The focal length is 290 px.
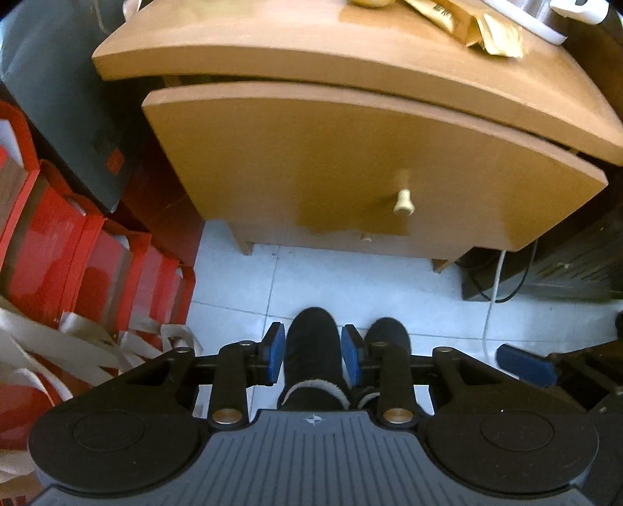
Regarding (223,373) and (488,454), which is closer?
(488,454)

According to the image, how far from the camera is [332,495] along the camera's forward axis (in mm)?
39

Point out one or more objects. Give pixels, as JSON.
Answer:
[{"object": "curved top drawer", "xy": [350, 164]}, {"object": "dark bag", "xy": [58, 90]}, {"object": "cream knob", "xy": [404, 202]}]

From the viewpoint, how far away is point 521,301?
2.465ft

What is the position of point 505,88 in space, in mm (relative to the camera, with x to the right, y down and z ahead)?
(177, -161, 193)

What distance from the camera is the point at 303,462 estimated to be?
4.7cm

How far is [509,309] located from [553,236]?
0.39 metres

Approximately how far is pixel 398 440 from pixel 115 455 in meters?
0.06

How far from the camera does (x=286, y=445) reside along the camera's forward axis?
2.02 inches

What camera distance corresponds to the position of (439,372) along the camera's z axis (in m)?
0.08

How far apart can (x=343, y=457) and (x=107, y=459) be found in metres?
0.05

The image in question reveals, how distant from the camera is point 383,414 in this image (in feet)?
0.20

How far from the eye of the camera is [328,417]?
0.198 feet

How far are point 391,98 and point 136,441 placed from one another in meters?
0.29

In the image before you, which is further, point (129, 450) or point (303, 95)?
point (303, 95)

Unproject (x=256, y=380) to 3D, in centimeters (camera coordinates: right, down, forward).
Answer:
(-2.1, 4.2, 9.5)

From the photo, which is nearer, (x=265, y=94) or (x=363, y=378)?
(x=363, y=378)

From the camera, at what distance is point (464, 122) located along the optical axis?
0.24 metres
